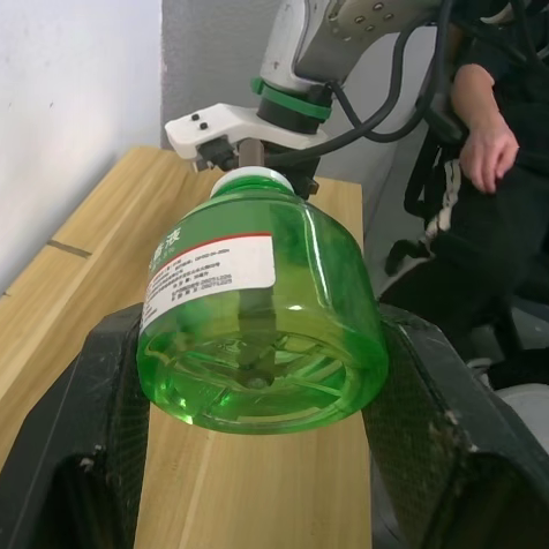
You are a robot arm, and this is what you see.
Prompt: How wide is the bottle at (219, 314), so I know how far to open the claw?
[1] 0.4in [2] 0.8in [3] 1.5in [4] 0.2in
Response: 3

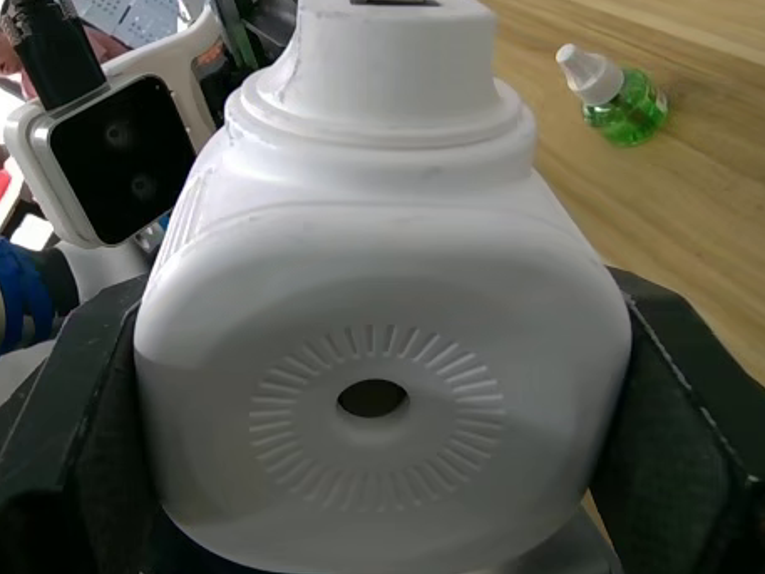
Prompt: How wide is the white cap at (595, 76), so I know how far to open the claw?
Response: 1.0in

